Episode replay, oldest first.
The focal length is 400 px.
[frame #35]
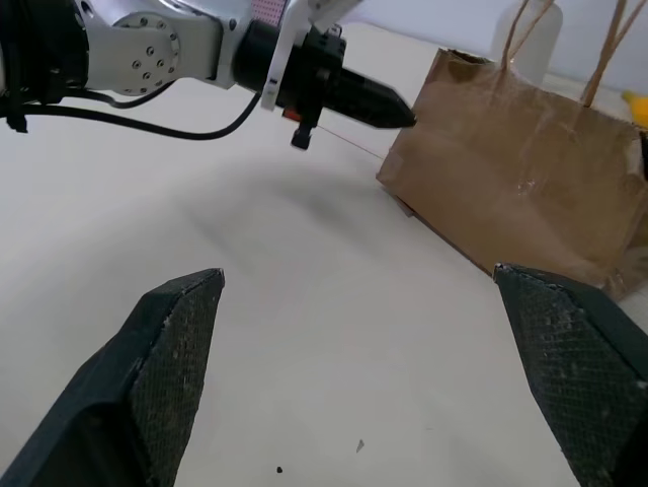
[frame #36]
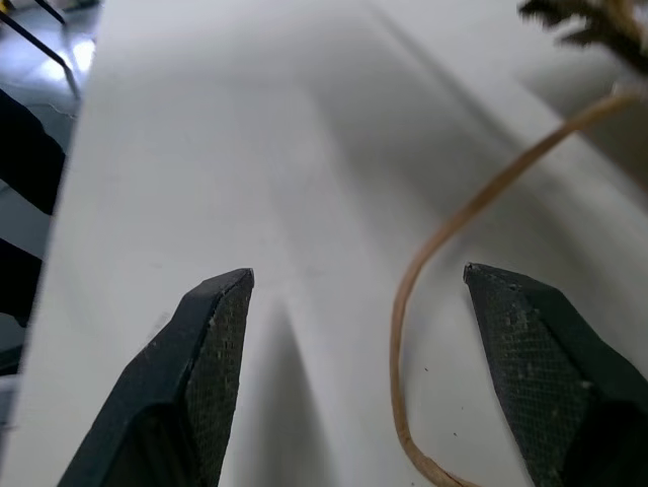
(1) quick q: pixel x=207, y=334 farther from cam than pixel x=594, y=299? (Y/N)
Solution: N
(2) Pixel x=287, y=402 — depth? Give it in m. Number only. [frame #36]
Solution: 0.104
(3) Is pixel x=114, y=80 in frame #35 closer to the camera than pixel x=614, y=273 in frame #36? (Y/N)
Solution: N
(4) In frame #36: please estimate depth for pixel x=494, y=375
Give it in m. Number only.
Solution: 0.090
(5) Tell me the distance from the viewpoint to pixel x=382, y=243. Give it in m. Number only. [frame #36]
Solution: 0.128
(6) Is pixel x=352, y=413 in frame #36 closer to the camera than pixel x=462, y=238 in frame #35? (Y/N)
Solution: Y
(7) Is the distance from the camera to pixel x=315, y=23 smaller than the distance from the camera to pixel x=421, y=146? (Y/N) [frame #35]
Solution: Y
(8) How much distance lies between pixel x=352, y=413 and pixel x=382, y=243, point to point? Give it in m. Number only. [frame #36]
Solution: 0.053
